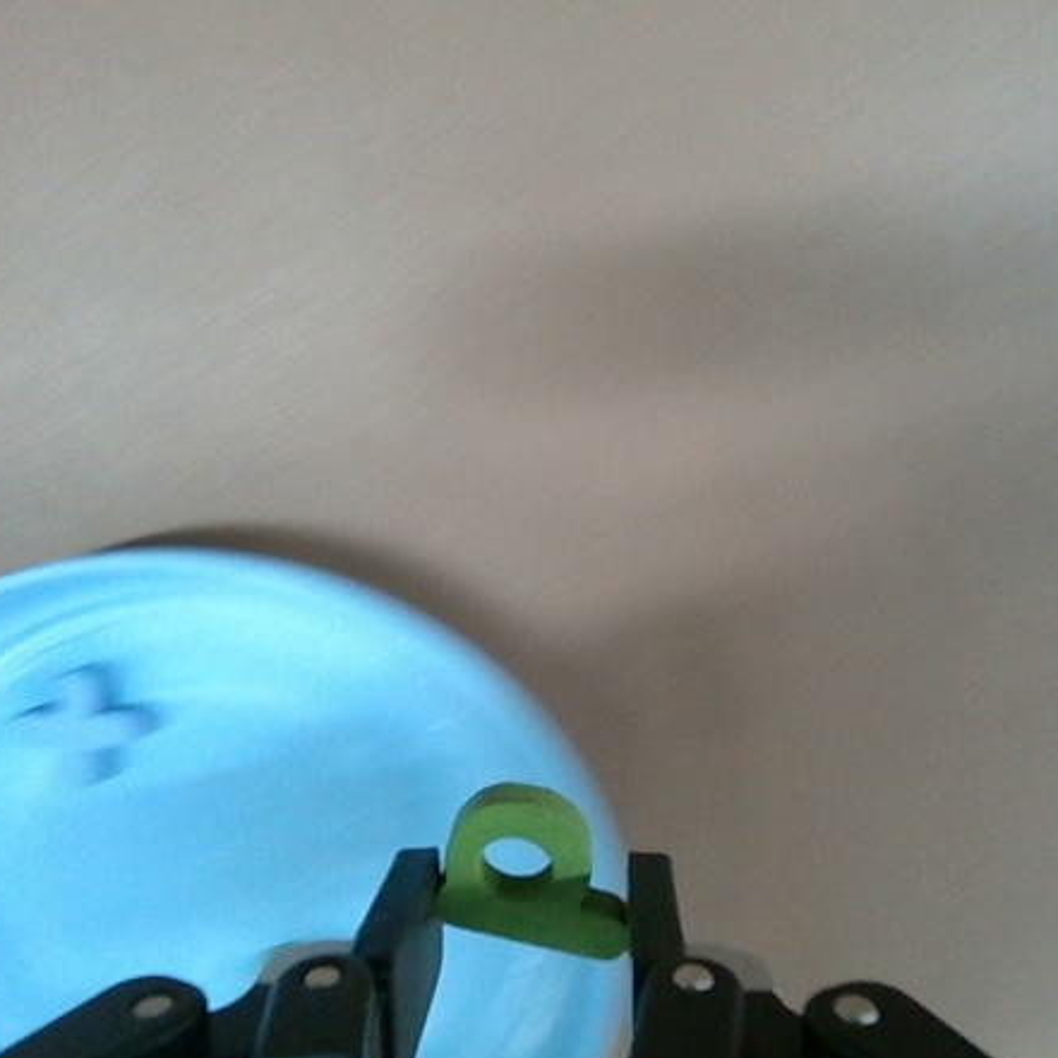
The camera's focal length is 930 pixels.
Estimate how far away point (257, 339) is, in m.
0.207
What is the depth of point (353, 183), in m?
0.200
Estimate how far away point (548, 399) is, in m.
0.215
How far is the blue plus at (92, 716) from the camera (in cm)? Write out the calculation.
True size ≈ 1.8 cm
Endpoints: (63, 749), (115, 692)
Size in the image = √((115 - 63)² + (749 - 692)²) = 77 px
Distance from the camera = focal length · true size / size in the image = 930 · 1.8 / 77 = 21.7 cm
